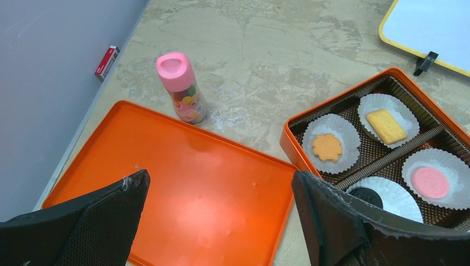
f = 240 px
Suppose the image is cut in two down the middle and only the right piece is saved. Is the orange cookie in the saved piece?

Yes.

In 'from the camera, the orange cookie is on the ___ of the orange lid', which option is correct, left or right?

Right.

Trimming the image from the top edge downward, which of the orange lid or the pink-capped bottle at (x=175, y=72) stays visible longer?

The orange lid.

